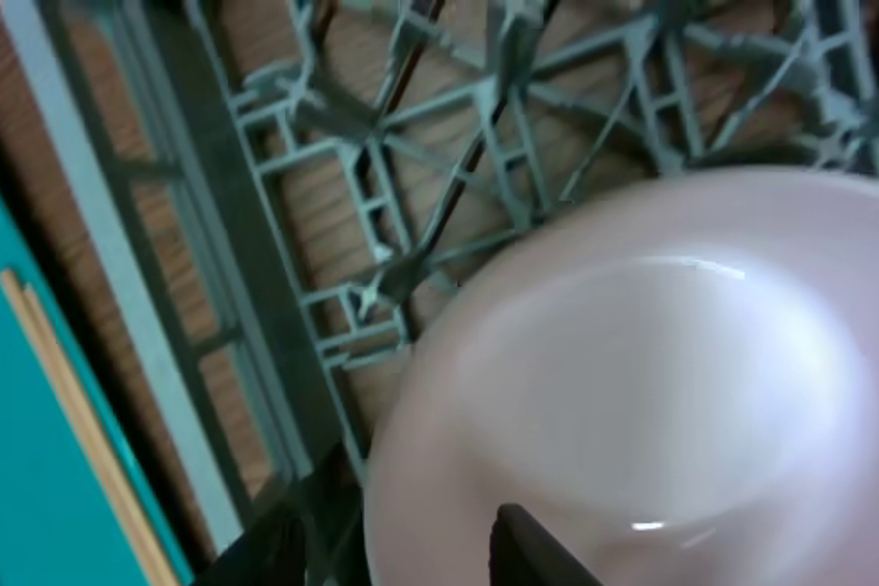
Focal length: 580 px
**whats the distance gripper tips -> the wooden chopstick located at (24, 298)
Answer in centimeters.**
23.8 centimeters

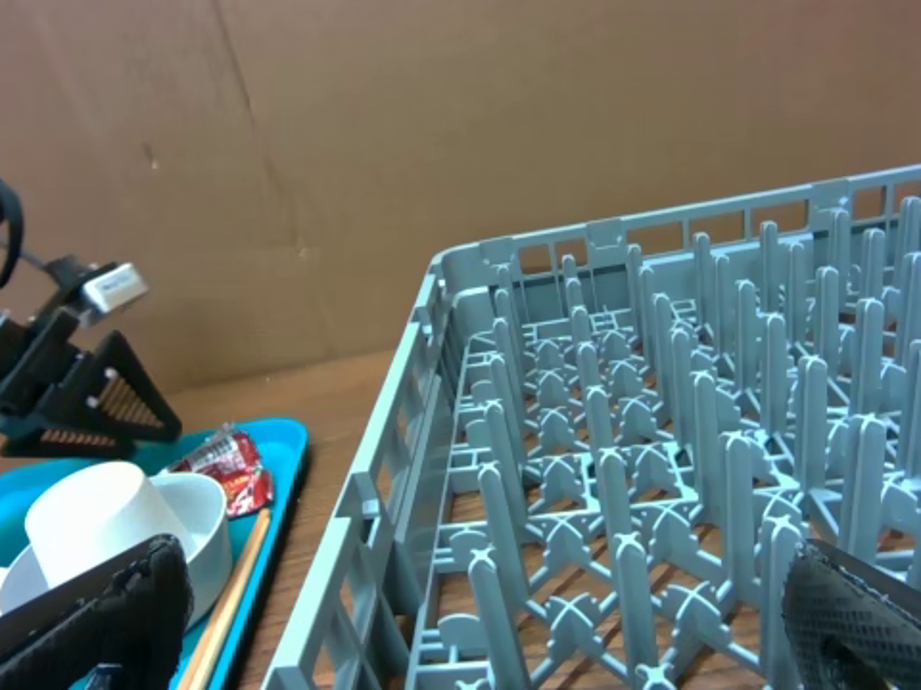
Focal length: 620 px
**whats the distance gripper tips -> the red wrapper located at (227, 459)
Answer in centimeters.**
36.9 centimeters

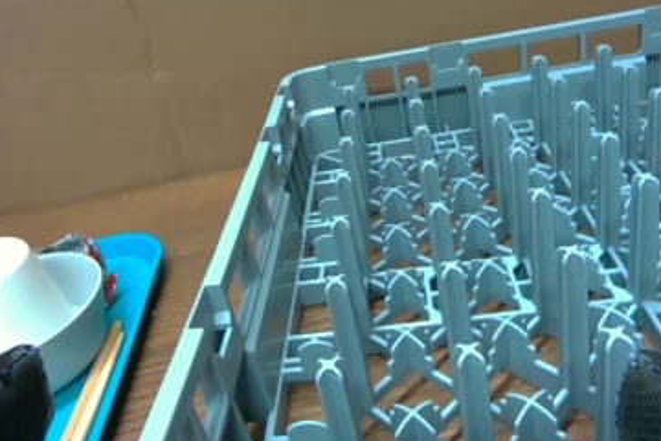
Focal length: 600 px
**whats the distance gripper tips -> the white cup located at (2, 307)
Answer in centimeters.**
32.9 centimeters

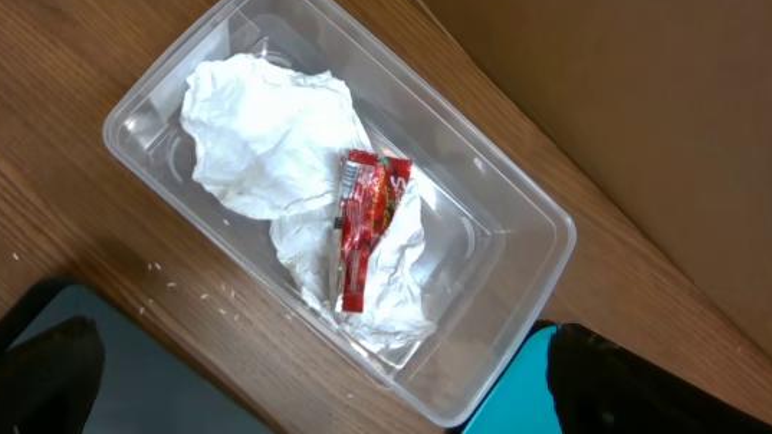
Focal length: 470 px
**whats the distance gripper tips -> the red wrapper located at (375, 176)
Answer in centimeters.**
31.1 centimeters

